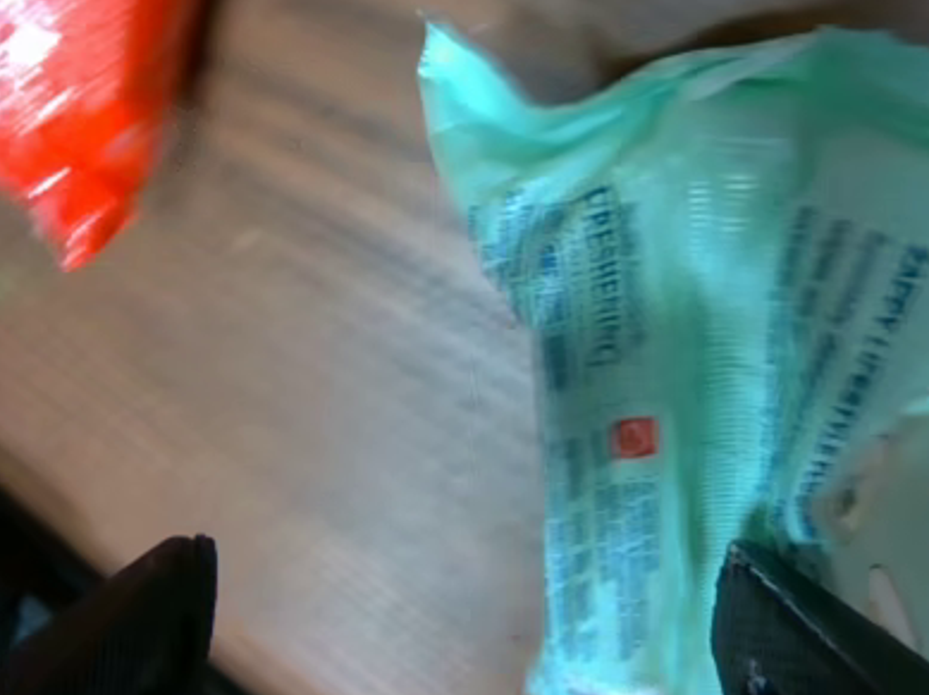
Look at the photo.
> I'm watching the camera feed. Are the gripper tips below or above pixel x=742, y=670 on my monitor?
Above.
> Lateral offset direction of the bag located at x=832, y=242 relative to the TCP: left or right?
Right.
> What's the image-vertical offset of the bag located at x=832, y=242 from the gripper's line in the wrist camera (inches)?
Up by 1.8 in.
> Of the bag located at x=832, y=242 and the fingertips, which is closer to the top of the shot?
The bag located at x=832, y=242.
